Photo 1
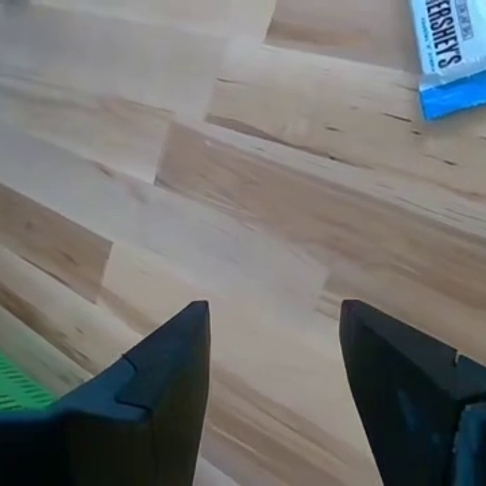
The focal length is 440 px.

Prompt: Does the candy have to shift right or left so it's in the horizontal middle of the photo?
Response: Left.

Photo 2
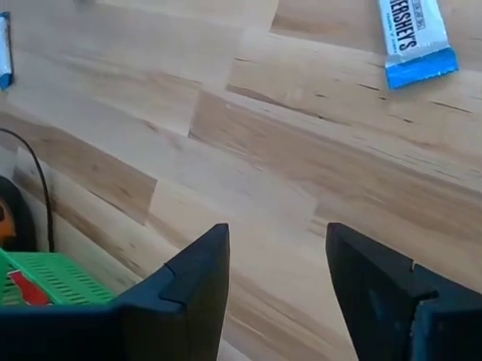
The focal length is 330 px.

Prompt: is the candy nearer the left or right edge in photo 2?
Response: Right.

